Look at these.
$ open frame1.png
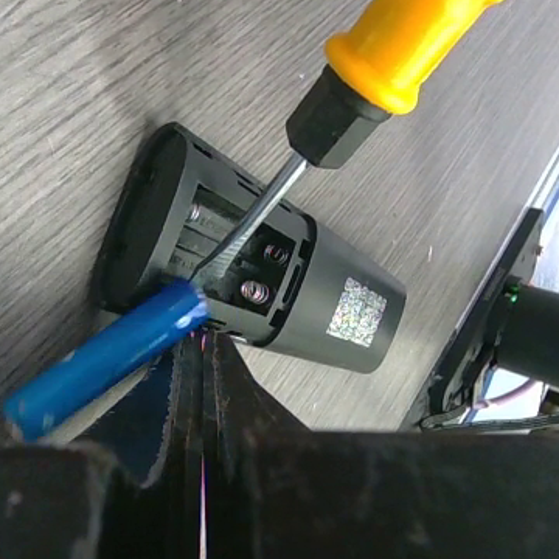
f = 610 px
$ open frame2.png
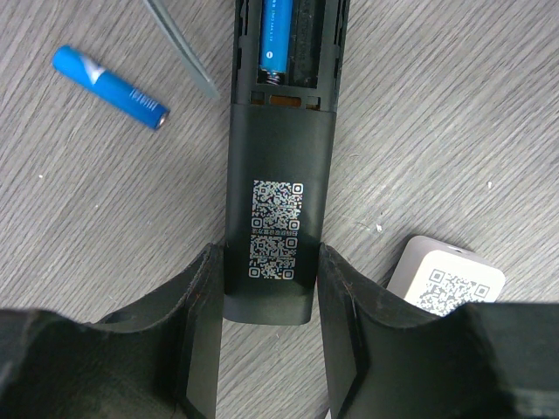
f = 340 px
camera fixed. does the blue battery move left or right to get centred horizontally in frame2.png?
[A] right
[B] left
A

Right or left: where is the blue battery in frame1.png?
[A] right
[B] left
B

